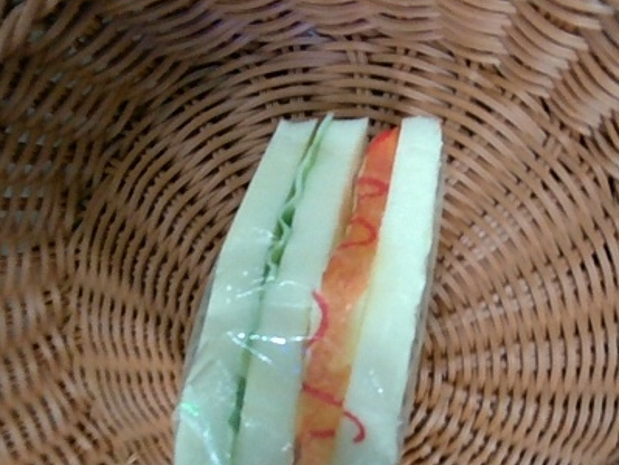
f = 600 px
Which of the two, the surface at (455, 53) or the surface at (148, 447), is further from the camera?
The surface at (148, 447)

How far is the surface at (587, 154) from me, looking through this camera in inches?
7.2 in

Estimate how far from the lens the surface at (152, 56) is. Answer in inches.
7.8 in

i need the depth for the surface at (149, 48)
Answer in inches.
7.7 in

